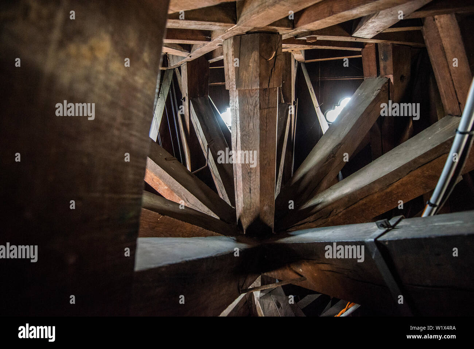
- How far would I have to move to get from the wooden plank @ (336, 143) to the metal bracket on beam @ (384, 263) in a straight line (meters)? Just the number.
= 1.724
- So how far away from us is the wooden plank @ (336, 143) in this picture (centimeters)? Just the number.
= 337.9
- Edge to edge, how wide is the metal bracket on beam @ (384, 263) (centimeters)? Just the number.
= 5.6
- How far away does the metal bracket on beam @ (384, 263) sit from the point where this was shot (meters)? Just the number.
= 1.841
